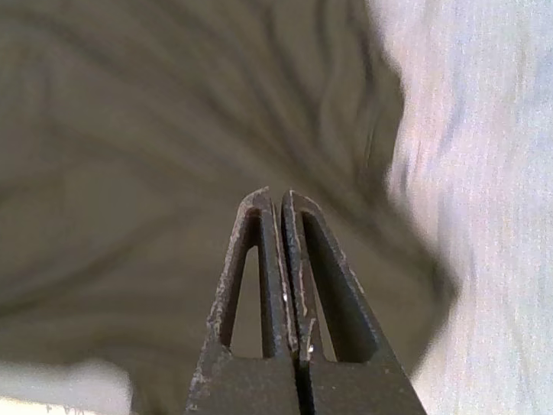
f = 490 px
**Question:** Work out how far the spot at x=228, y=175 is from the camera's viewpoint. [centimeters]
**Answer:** The camera is 39.9 cm from the spot at x=228, y=175.

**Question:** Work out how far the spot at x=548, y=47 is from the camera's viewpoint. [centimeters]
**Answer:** The camera is 40.4 cm from the spot at x=548, y=47.

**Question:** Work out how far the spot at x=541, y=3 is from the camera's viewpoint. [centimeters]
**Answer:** The camera is 40.8 cm from the spot at x=541, y=3.

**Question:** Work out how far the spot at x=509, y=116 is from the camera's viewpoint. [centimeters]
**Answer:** The camera is 40.2 cm from the spot at x=509, y=116.

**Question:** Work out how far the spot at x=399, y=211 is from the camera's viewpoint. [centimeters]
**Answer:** The camera is 39.3 cm from the spot at x=399, y=211.

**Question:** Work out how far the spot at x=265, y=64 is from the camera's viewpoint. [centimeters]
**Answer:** The camera is 41.8 cm from the spot at x=265, y=64.

